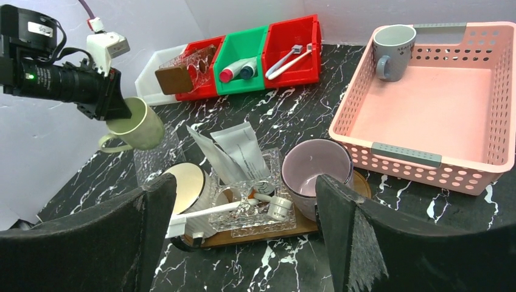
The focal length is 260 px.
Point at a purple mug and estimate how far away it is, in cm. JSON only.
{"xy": [316, 167], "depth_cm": 38.5}
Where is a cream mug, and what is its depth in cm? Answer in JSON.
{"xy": [188, 182], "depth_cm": 36.8}
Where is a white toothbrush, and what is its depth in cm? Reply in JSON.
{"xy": [210, 211], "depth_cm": 32.9}
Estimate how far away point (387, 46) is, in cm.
45.3
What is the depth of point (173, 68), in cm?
57.8
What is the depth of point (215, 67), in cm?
62.1
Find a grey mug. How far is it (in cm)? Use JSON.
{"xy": [392, 48], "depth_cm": 45.3}
